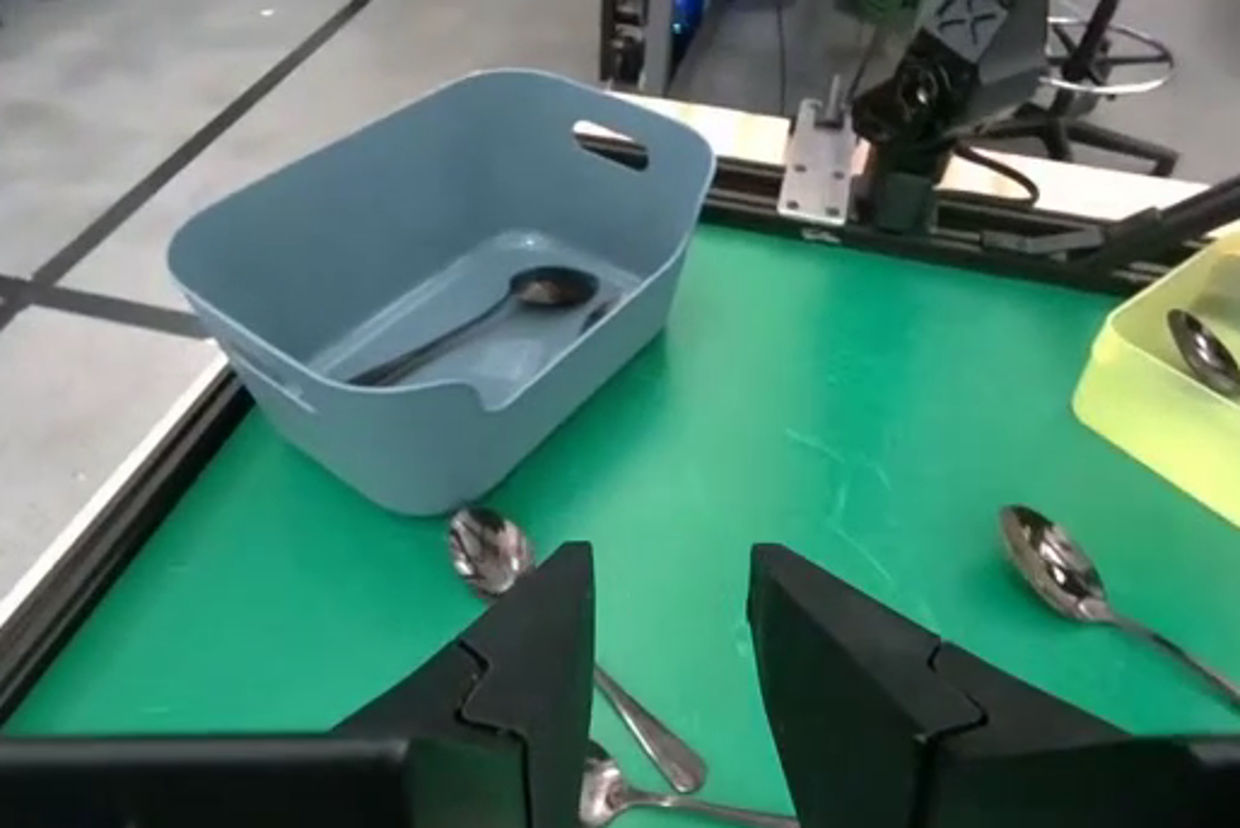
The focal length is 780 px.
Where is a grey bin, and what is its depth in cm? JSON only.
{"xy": [360, 252], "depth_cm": 47.2}
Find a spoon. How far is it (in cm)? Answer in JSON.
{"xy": [1057, 568], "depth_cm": 37.8}
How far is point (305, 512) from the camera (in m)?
0.41
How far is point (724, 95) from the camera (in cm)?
202.9
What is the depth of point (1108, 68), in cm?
209.9
